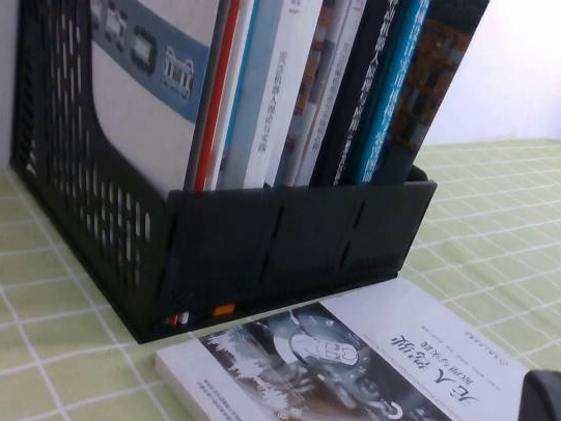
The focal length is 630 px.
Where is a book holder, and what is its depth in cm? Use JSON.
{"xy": [263, 249], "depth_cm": 43.9}
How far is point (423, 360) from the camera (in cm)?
46.9
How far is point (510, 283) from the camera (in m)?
0.639
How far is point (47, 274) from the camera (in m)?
0.456
